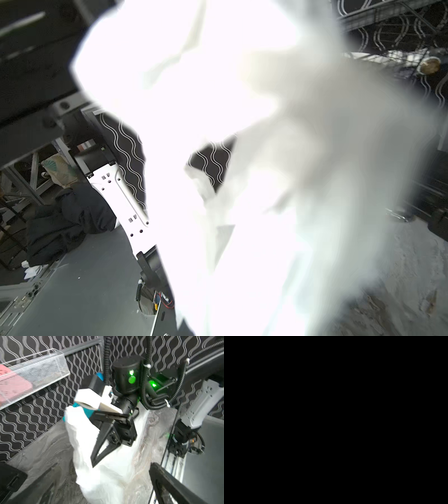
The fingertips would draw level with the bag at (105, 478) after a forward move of 0.047 m.
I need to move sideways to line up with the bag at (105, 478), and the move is 0.003 m left.
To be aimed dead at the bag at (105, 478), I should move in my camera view down.
